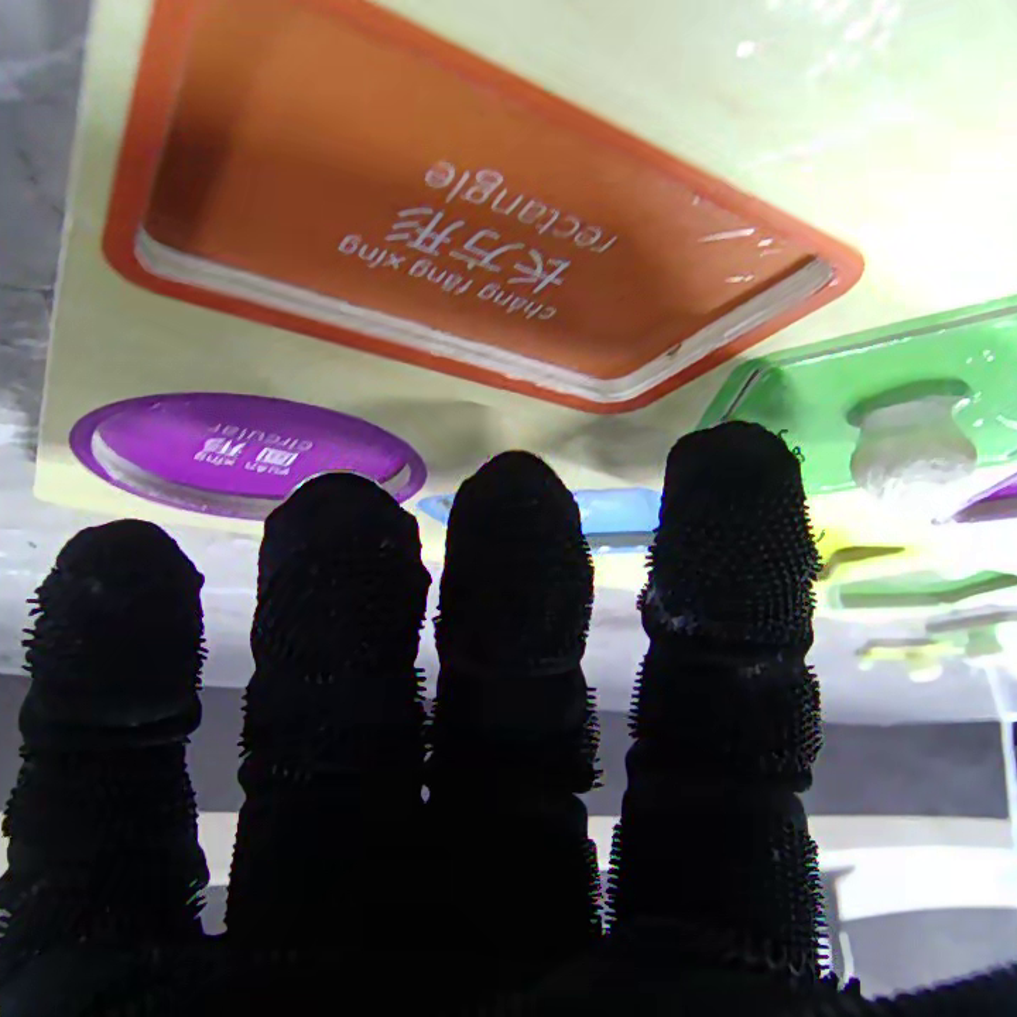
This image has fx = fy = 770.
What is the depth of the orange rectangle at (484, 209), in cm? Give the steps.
True size: about 6.3 cm
Endpoints: (133, 112), (823, 303)
Apparent size = sqrt((823 - 133)^2 + (303 - 112)^2) = 716 px
Distance = focal length * true size / apparent size = 770 * 6.3 / 716 = 6.8 cm
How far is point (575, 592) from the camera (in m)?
0.093
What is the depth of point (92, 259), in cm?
7.1
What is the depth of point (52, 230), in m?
0.072
